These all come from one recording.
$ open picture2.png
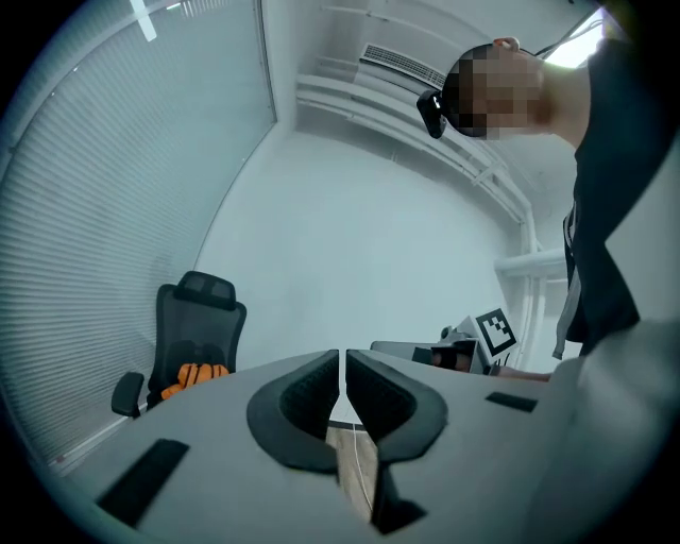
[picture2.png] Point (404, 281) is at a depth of 1.25 m.
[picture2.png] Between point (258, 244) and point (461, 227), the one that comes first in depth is point (258, 244).
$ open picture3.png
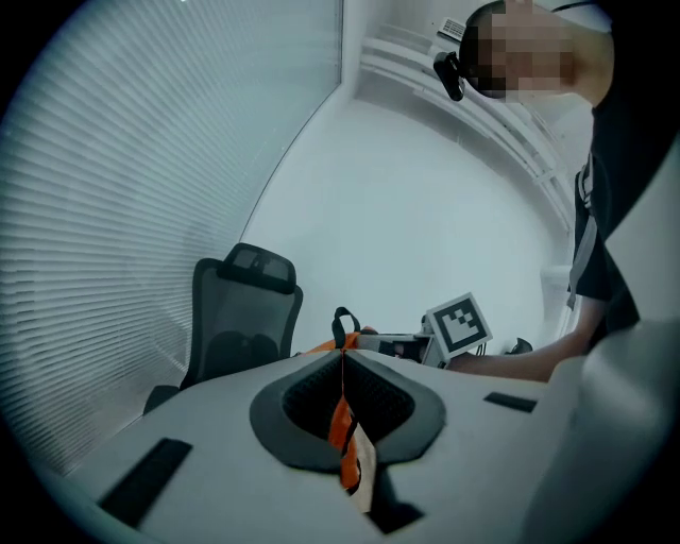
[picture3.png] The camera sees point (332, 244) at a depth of 0.94 m.
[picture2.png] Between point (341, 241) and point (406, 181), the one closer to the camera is point (341, 241).
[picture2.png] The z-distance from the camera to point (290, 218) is 1.16 m.
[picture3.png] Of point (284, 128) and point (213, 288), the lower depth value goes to point (213, 288).
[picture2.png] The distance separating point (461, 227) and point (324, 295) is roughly 1.63 m.
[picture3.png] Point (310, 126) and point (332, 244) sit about 0.82 m from each other.
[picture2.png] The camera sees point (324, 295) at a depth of 1.10 m.
